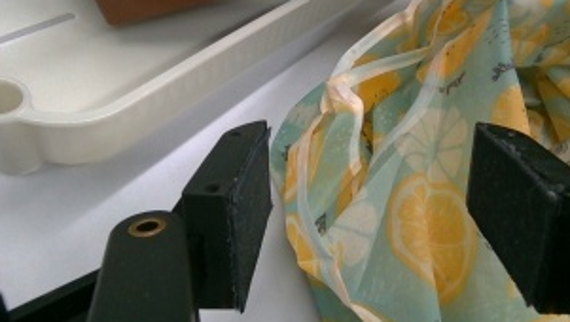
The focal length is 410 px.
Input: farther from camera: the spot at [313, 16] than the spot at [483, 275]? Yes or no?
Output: Yes.
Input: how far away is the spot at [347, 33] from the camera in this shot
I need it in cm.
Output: 26.4 centimeters from the camera.
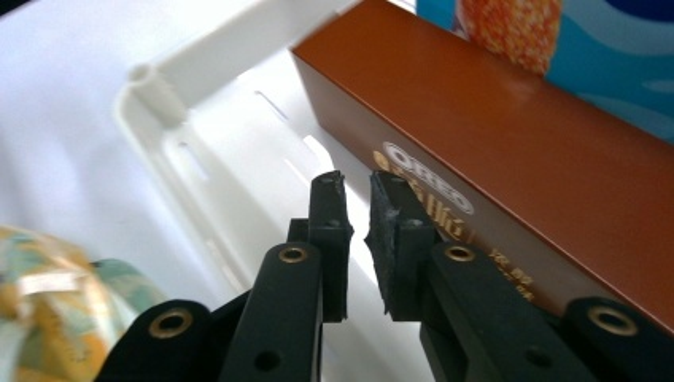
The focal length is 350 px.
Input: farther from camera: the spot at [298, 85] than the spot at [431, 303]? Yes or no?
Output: Yes.
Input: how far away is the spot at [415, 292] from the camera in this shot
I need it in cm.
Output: 7.9 centimeters from the camera.
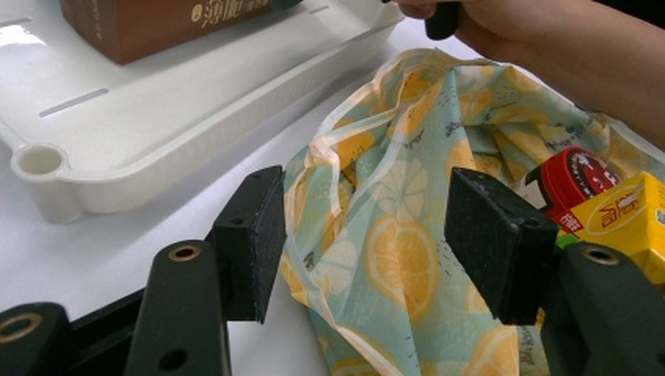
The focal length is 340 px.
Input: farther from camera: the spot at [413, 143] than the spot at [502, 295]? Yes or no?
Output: Yes.
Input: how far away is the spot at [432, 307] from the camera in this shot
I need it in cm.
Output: 14.0 centimeters from the camera.
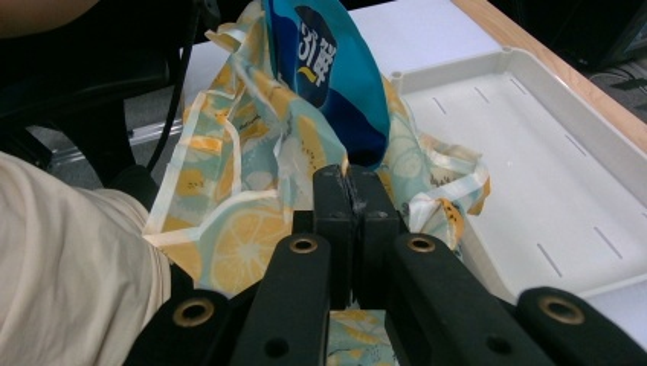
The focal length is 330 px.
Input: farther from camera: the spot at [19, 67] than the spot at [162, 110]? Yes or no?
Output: No.
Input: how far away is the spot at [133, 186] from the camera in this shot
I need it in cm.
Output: 46.7 centimeters from the camera.
